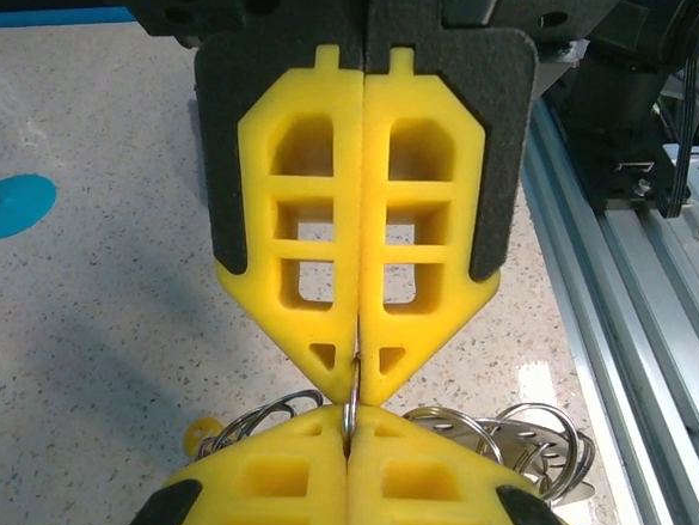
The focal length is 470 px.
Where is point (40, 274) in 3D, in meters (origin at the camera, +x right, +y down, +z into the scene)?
(-0.224, 0.009, 0.329)

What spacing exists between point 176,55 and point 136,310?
0.343 metres

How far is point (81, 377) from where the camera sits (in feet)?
0.909

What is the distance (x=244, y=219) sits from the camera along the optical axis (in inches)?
3.04

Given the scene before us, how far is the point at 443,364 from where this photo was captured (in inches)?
10.71

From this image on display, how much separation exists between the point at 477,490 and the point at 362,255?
3.9 cm

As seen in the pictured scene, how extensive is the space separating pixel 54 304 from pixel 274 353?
0.161 m

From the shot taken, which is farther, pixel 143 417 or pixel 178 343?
pixel 178 343

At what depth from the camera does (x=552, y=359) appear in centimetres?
27.1

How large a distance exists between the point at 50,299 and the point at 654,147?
461mm

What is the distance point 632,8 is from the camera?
298 mm

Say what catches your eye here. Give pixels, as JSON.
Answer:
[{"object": "keyring", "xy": [349, 416]}]

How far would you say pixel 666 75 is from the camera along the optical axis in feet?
1.101

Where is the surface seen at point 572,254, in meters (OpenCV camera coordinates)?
(0.154, -0.006, 0.321)

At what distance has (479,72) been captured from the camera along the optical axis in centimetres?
6.9

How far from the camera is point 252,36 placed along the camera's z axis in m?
0.069

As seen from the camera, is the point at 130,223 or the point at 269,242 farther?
the point at 130,223

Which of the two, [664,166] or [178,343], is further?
[664,166]
